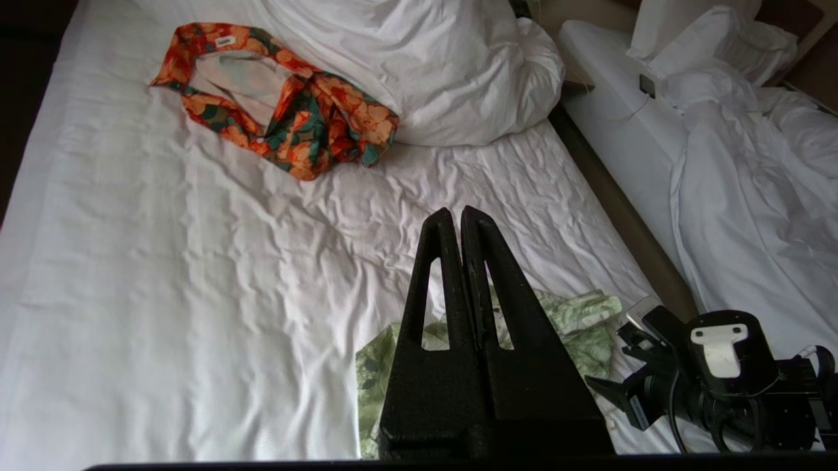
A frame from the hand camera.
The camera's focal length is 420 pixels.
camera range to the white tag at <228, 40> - 796 mm
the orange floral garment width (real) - 198 mm
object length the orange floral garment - 447 mm
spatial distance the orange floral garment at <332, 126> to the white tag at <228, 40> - 267 mm
